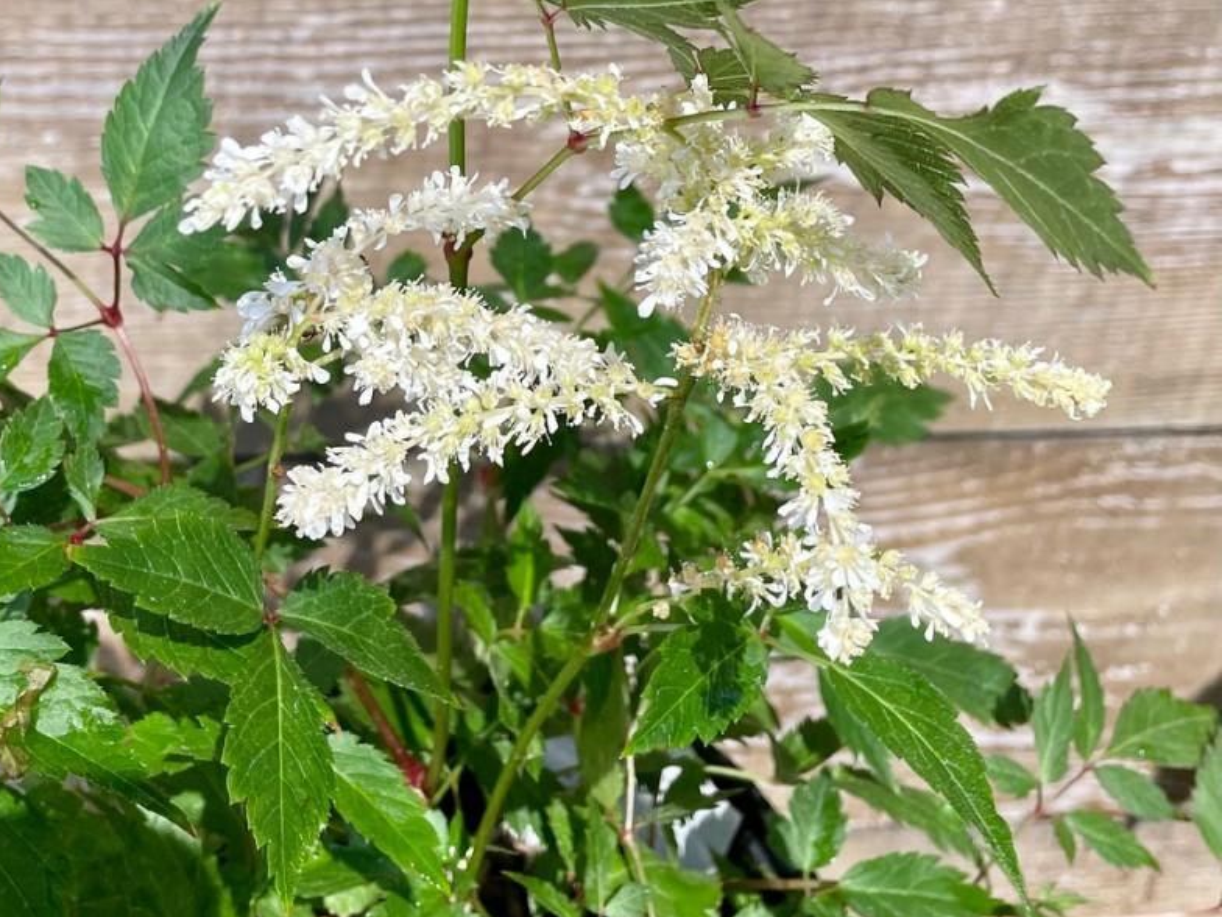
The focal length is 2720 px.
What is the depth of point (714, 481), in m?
0.789
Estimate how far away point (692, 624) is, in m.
0.617
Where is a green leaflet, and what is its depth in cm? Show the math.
Pixel: (279, 758)
Endpoints: (265, 632), (290, 886)
Size in the image = sqrt((290 - 265)^2 + (886 - 632)^2) = 255 px
Real size ≈ 5.4 cm
Depth = focal length * real size / size in the image = 2720 * 5.4 / 255 = 57.6 cm
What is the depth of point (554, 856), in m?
0.743
